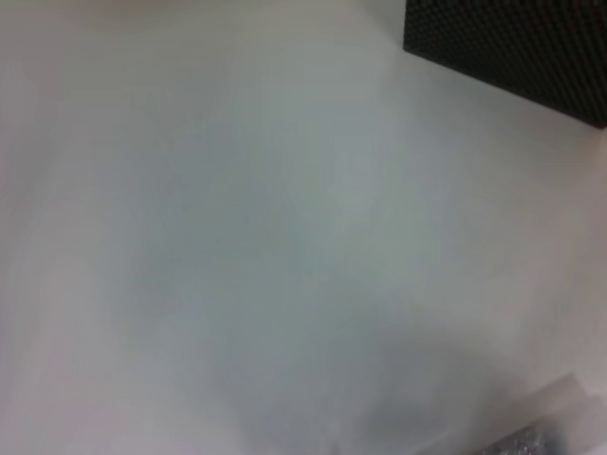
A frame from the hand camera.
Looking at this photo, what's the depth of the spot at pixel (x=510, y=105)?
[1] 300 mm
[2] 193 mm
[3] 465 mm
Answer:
[2] 193 mm
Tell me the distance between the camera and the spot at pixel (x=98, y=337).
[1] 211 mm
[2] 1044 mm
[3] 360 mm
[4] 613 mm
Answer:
[1] 211 mm
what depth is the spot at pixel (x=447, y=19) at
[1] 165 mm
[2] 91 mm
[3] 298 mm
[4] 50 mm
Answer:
[1] 165 mm
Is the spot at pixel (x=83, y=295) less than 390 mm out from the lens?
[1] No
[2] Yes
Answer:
[2] Yes
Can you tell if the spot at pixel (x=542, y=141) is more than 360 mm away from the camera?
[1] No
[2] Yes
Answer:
[1] No
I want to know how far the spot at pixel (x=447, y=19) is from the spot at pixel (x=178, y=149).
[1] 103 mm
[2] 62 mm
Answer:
[1] 103 mm
